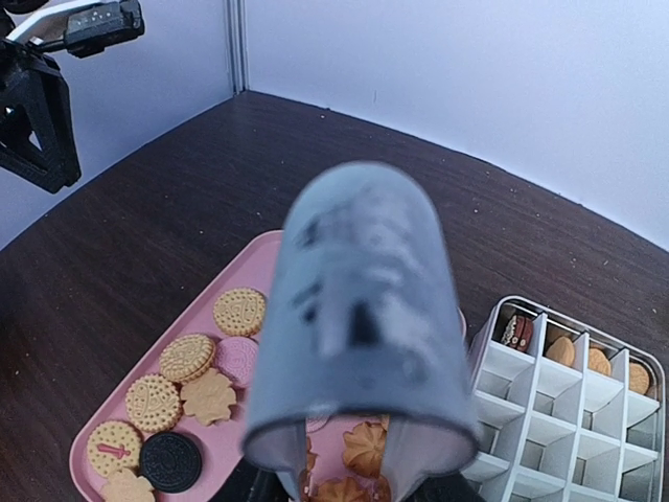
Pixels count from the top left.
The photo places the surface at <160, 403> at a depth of 224 millimeters.
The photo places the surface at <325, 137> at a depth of 528 millimeters.
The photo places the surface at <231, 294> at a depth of 300 millimeters.
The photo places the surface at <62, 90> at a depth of 183 millimeters.
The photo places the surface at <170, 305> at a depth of 301 millimeters.
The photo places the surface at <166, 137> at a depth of 517 millimeters.
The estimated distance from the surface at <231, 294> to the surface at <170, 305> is 63 millimeters.
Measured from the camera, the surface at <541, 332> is 243 millimeters away.
